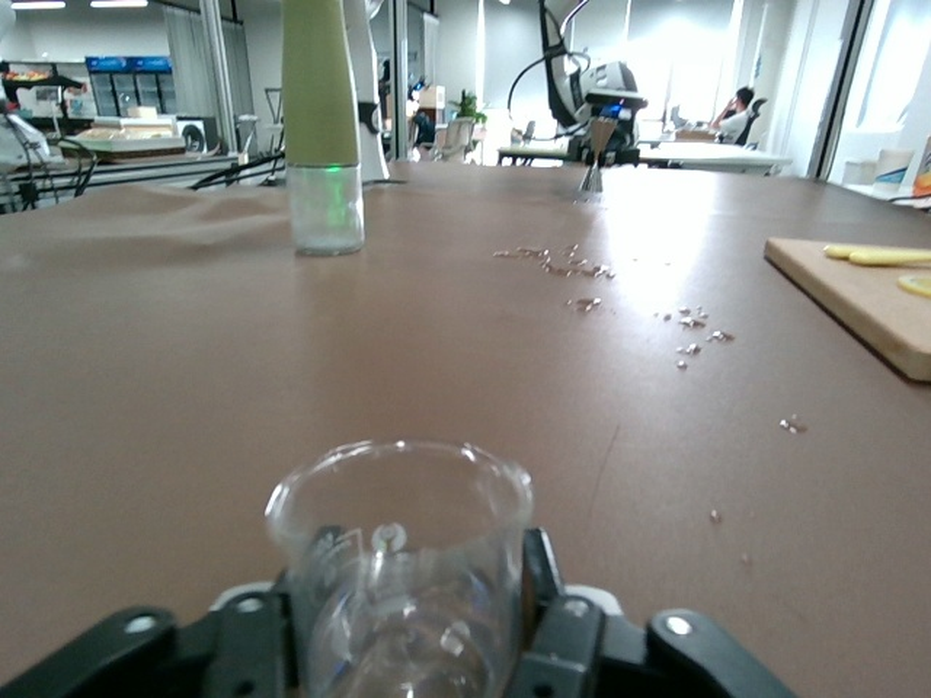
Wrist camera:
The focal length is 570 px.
### How far across, left or right, is the cup at column 376, row 580 from the jaws (meters)?
0.009 to the left

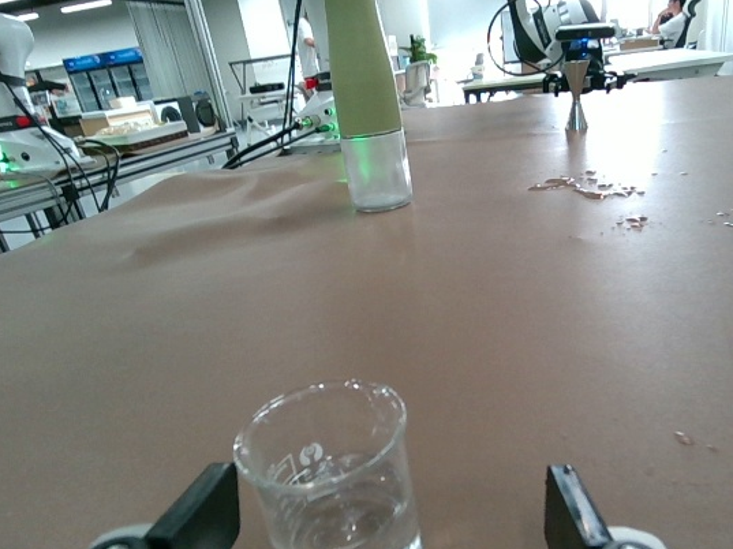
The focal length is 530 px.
### How far across, left or right, is the cup at column 321, row 454 from the jaws (meters)?
0.025 to the left

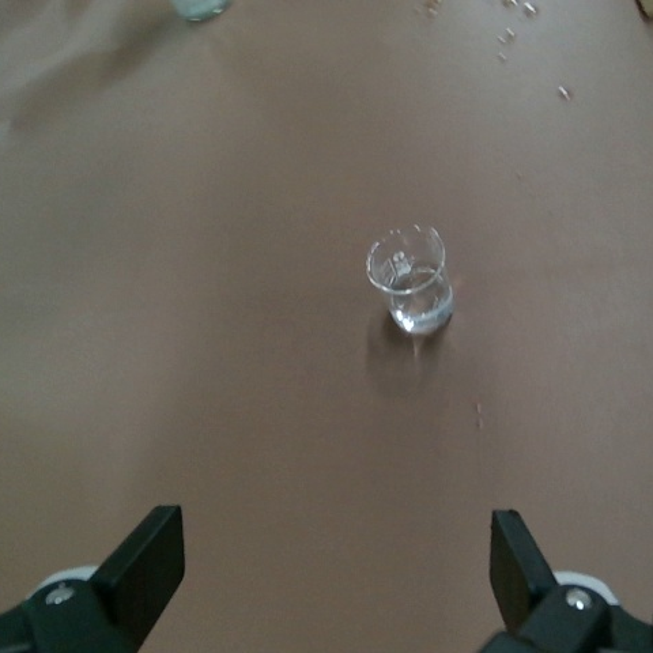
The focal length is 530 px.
### How far across, left or right, is the cup at column 404, row 261 from the jaws (meters)?
0.034 to the right

